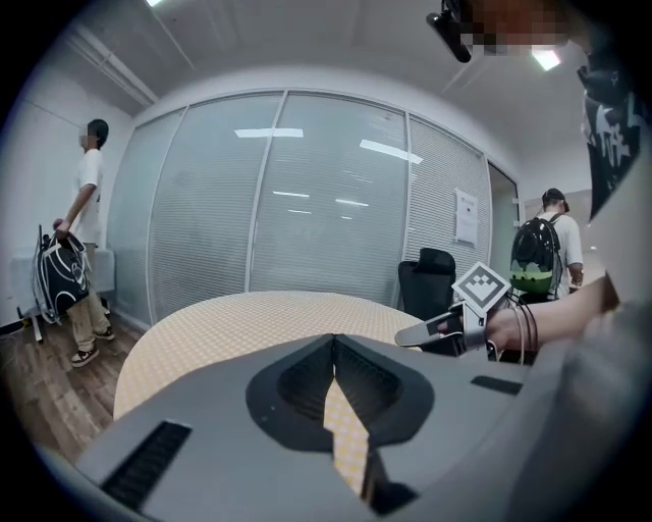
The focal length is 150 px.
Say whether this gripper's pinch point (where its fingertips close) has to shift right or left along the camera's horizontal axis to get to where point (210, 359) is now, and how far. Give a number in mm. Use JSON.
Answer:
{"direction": "left", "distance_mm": 274}

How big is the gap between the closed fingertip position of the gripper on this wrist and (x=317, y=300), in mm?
706

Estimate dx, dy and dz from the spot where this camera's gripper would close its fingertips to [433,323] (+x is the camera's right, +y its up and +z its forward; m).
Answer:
(0.142, -0.037, 0.075)

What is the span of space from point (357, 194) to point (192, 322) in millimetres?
1128

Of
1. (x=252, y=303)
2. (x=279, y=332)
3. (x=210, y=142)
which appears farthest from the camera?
(x=210, y=142)

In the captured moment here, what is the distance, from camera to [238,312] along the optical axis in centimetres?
52.3

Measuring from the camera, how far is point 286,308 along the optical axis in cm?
64.0

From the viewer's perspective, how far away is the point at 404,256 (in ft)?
3.520

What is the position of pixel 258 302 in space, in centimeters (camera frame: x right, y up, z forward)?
(-32.3, -19.4, 66.2)

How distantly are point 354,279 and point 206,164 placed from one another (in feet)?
4.769

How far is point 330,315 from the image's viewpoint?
2.020ft

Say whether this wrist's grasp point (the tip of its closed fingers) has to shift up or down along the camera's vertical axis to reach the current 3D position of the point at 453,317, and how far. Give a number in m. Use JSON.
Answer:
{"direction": "down", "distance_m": 0.029}

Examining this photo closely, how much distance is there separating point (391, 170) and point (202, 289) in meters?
1.699

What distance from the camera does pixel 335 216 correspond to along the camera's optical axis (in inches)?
40.26

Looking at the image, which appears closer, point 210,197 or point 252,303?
point 252,303

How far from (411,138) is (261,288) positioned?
1719 millimetres

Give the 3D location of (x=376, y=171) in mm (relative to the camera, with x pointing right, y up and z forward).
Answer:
(359, 660, 1024)

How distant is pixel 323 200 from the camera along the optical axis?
39.71 inches

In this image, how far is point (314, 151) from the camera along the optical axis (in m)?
0.978

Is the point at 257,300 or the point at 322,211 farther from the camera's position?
the point at 322,211

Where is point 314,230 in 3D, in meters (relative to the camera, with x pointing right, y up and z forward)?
(-0.093, 0.198, 1.017)

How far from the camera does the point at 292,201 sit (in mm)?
991

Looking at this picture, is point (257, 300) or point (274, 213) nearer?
point (257, 300)

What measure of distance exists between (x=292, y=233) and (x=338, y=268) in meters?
0.389

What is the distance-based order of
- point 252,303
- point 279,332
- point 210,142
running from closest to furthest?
point 279,332, point 252,303, point 210,142

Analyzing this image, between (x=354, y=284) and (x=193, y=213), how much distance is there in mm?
1327

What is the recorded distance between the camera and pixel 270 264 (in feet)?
3.295
